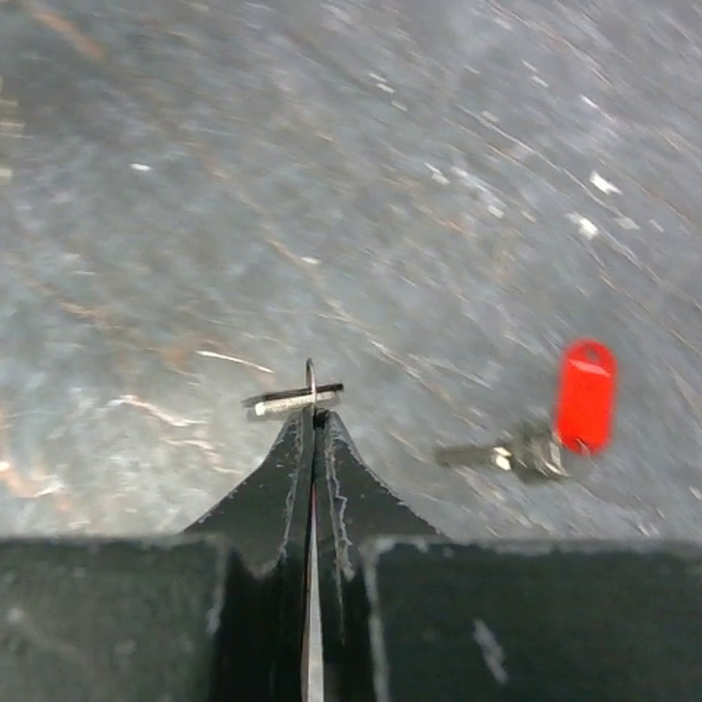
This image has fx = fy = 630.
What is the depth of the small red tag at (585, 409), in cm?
26.8
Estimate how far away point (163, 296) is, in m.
0.300
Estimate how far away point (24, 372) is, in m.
0.296
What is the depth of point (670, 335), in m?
0.269
